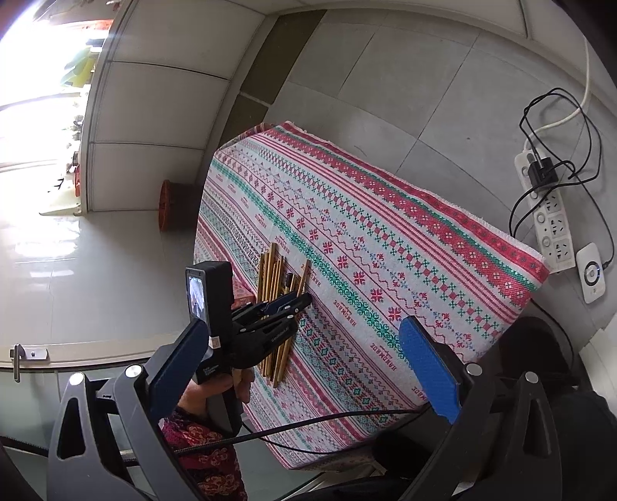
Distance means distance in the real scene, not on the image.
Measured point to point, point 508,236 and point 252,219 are 383 mm apart.
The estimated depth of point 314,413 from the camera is 328 mm.
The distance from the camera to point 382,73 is 446 mm.
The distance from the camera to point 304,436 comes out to 353 mm.
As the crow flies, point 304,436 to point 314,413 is 89 mm.
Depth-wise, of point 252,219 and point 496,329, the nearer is point 496,329.
